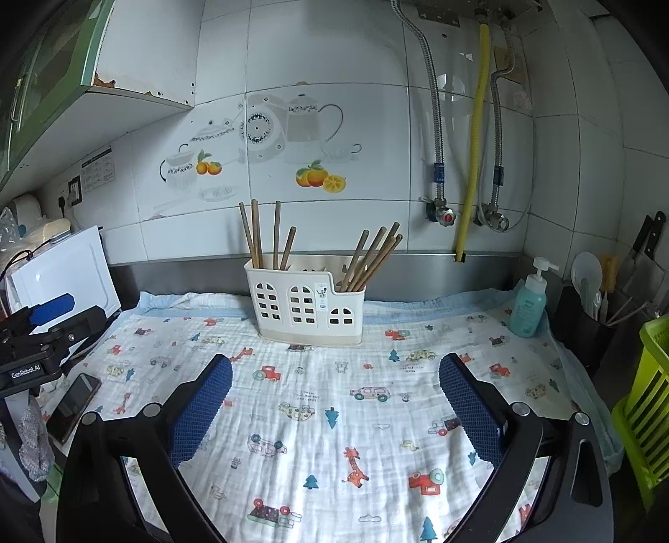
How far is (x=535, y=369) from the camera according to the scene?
1.072 ft

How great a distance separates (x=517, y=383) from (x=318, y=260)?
15.55 inches

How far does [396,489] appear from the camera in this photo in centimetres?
20.5

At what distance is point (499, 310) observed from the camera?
504mm

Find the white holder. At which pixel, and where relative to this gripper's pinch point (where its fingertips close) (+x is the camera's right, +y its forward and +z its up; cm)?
(305, 307), offset (-4.7, 27.8, 0.0)

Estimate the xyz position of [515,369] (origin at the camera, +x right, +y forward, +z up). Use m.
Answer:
(0.308, 0.338, -0.145)

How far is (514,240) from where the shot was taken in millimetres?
518

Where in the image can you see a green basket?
[645, 413]

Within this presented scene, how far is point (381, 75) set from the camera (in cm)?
38.0

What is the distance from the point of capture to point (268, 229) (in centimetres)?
52.8

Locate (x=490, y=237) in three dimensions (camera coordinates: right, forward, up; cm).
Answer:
(36.9, 51.9, 10.9)

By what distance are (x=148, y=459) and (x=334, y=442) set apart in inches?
10.69

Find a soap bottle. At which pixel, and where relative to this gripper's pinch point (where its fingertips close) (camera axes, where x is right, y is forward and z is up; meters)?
(527,304), offset (0.373, 0.263, -0.003)

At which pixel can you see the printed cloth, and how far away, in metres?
[334,438], 0.273 metres

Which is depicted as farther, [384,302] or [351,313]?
[384,302]

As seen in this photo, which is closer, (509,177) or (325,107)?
(325,107)

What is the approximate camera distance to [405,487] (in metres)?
0.205

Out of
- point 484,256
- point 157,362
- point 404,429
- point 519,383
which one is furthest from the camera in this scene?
point 484,256

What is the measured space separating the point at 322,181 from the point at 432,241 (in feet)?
0.883

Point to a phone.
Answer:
[72, 405]

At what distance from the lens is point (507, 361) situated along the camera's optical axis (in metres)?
0.357

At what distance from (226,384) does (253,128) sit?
50.1 centimetres
